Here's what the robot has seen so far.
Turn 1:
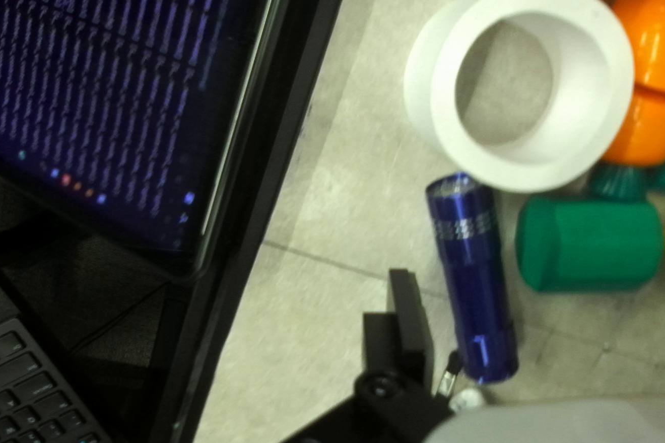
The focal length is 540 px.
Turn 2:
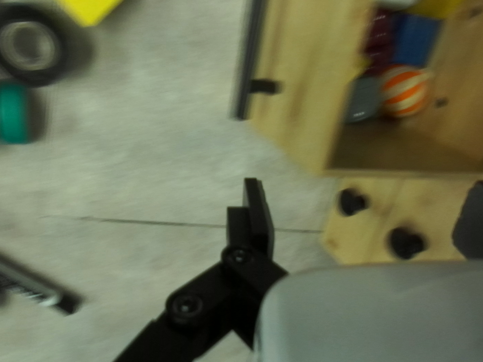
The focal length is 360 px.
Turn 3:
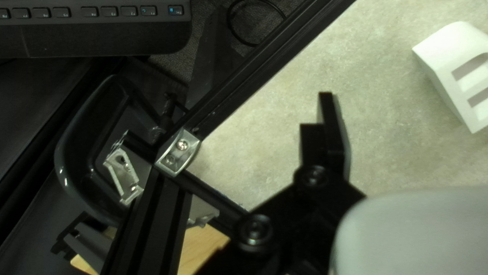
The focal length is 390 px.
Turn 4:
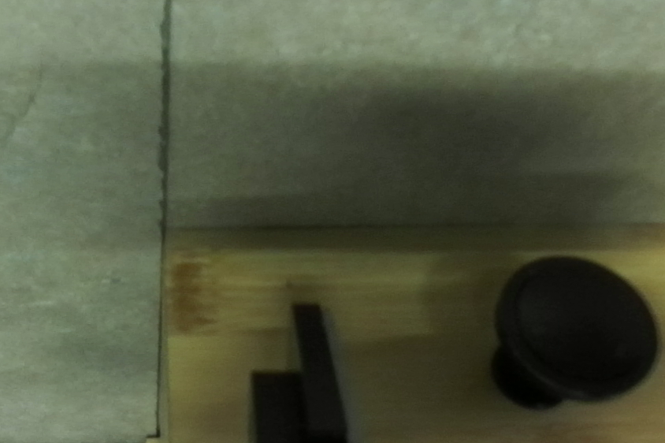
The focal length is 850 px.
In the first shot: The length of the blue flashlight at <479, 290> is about 0.090 metres.
